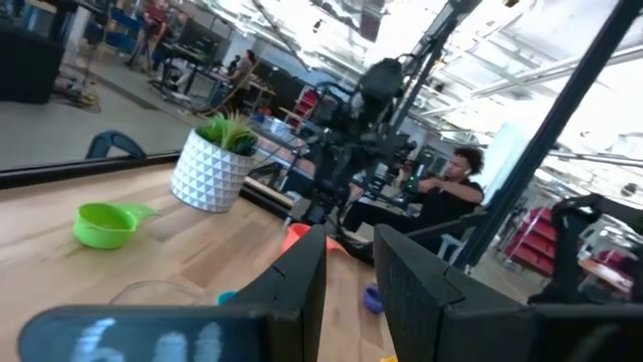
**What's the distance to the green cup at (x=108, y=214) from the camera position? Reply in plain English.**
Measured from the camera, the green cup at (x=108, y=214) is 16.6 inches away.

**What's the sideways correction so the jaws line up with the green cup at (x=108, y=214)? Reply in plain English.**
Compared with the fingertips, the green cup at (x=108, y=214) sits off to the side by 11.5 inches left.

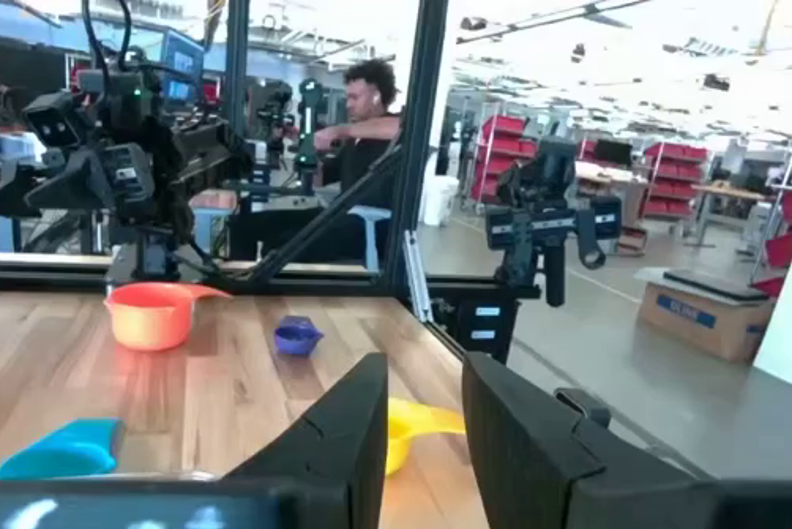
**What's the distance to the yellow measuring cup from the camera position? Reply in plain English.**
Measured from the camera, the yellow measuring cup is 16.3 inches away.

